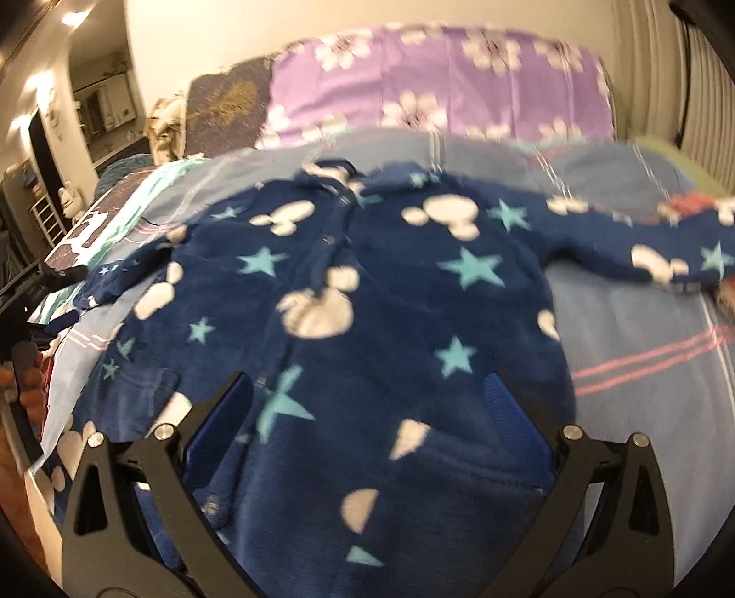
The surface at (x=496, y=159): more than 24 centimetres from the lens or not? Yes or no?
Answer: yes
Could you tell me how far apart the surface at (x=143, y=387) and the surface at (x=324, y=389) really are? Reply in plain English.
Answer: I'd say 15.5 centimetres.
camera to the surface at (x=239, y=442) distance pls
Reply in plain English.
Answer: Somewhere near 13.5 centimetres.
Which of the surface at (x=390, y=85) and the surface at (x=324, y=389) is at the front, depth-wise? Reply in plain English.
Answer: the surface at (x=324, y=389)
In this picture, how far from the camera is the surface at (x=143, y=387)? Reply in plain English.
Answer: 16.2 centimetres from the camera.
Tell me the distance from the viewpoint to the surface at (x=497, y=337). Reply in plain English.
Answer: Roughly 17.1 centimetres from the viewpoint.
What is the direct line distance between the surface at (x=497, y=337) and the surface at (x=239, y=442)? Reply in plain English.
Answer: They're about 17.4 centimetres apart.
